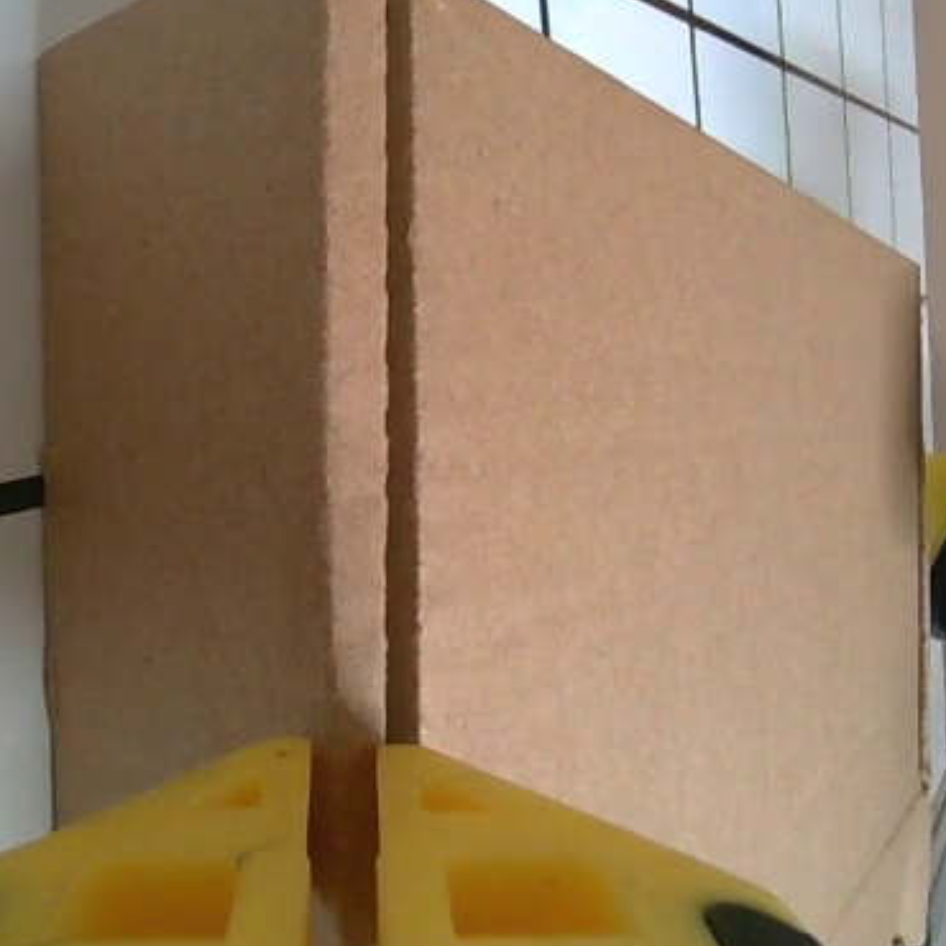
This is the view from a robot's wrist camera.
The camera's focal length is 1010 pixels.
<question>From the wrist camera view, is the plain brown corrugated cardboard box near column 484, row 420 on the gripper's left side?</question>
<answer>no</answer>
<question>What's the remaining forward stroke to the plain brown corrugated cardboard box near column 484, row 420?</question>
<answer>About 0.03 m.</answer>
